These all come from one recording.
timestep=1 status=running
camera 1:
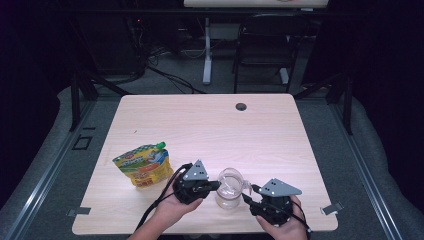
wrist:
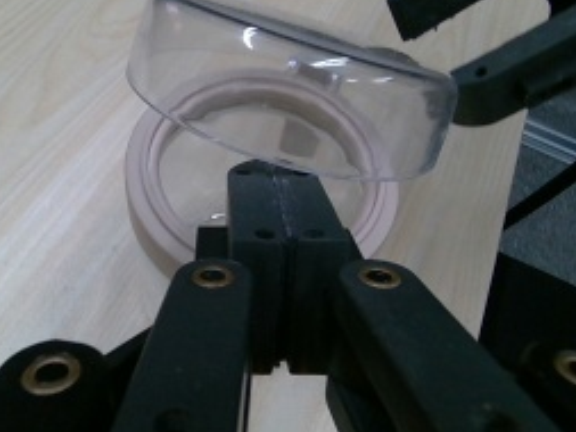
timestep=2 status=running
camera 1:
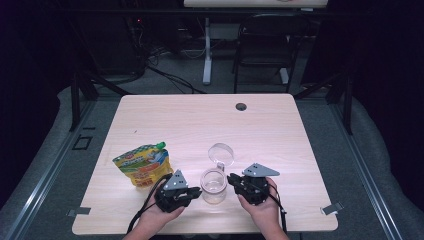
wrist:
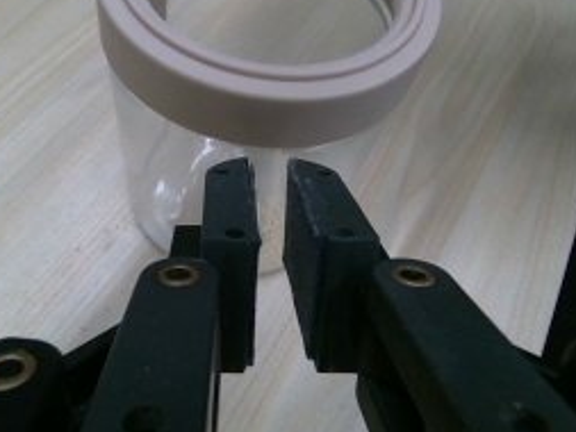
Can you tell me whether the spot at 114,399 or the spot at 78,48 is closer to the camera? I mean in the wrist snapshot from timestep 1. Between the spot at 114,399 and the spot at 78,48, the one closer to the camera is the spot at 114,399.
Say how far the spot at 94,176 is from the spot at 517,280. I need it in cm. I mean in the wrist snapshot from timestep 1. From the spot at 94,176 to the spot at 517,280 it is 29.2 centimeters.
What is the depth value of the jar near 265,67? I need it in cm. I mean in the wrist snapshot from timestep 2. The jar near 265,67 lies at roughly 9.5 centimeters from the camera.
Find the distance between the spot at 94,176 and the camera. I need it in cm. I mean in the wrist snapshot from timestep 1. Seen from the camera, the spot at 94,176 lies at a depth of 23.8 centimeters.
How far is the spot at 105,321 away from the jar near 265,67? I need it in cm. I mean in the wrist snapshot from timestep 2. Taking depth into account, the spot at 105,321 and the jar near 265,67 are 10.4 centimeters apart.
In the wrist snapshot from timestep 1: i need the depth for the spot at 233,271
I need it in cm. The distance between the lens and the spot at 233,271 is 7.7 centimeters.
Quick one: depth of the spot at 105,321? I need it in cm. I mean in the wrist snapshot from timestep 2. From where the picture was taken, the spot at 105,321 is about 15.7 centimeters away.
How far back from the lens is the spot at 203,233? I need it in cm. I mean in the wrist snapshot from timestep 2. The distance from the camera to the spot at 203,233 is 8.1 centimeters.
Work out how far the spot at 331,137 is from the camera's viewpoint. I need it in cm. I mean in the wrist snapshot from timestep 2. Relative to the camera, the spot at 331,137 sits at a depth of 10.6 centimeters.
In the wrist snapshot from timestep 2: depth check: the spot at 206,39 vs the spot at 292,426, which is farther From the camera's viewpoint, the farther of the spot at 206,39 and the spot at 292,426 is the spot at 206,39.
